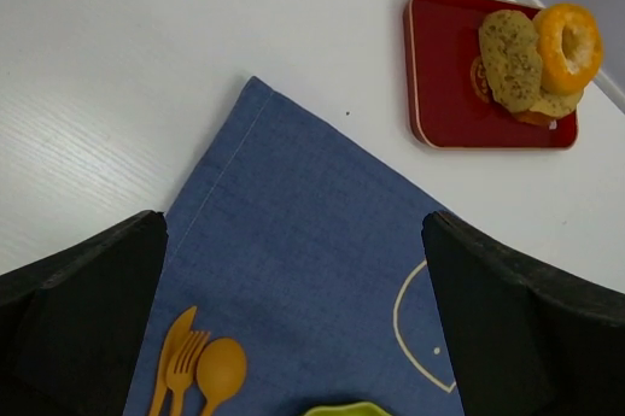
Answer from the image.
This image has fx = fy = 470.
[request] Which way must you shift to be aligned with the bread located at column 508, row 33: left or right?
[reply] right
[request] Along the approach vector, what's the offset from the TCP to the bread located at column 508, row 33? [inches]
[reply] 12.9 inches
